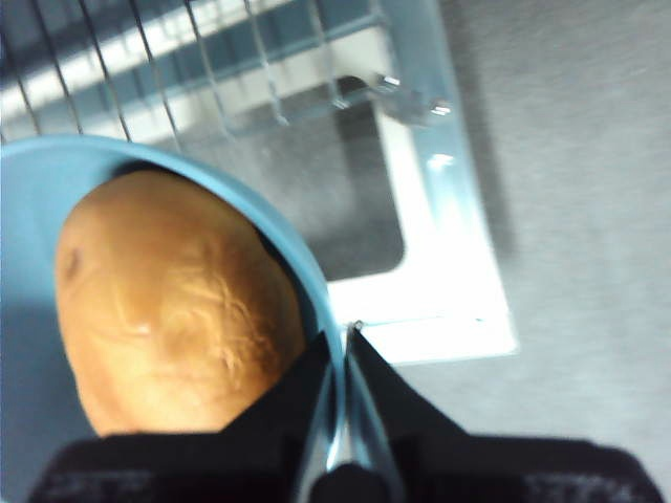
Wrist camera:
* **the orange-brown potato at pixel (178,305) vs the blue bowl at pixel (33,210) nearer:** The orange-brown potato
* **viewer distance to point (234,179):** 12 centimetres
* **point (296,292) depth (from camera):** 14 centimetres
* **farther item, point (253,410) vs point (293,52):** Point (293,52)
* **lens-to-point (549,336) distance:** 24 centimetres
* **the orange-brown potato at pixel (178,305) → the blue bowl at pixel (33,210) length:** 6 centimetres
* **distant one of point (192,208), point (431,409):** Point (192,208)
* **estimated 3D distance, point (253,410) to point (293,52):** 20 centimetres
